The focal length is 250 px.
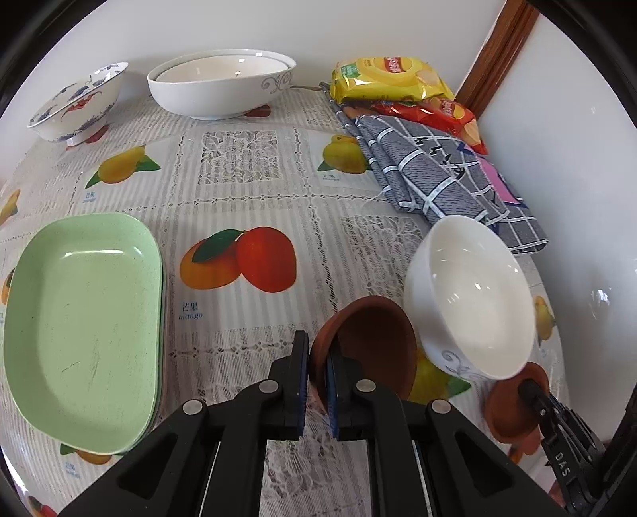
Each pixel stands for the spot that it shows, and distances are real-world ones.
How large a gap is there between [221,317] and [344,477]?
0.131 meters

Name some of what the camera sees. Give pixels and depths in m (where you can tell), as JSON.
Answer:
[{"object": "fruit-print lace tablecloth", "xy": [247, 207]}, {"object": "folded grey checked cloth", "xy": [434, 174], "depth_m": 0.185}, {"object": "blue-and-red patterned bowl", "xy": [75, 105]}]

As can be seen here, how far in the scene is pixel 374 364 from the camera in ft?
0.414

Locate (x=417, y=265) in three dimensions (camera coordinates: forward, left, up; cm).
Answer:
(14.0, -6.3, 0.7)

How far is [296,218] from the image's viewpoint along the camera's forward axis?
19.4 cm

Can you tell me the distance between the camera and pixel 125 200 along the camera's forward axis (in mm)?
164

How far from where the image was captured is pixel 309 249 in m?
0.183

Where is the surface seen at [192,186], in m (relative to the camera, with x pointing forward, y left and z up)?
(0.186, 0.107, 0.079)

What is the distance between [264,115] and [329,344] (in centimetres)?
29.4

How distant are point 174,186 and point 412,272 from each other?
20.6 cm

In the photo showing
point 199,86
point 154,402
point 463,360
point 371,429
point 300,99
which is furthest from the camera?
point 300,99

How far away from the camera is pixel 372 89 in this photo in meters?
0.268

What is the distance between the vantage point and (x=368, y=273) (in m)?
0.186

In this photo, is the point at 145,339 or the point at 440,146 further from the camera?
the point at 440,146

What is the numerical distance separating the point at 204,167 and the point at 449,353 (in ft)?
0.801

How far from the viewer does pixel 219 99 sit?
0.635 feet

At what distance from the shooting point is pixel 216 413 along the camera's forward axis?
0.218 feet
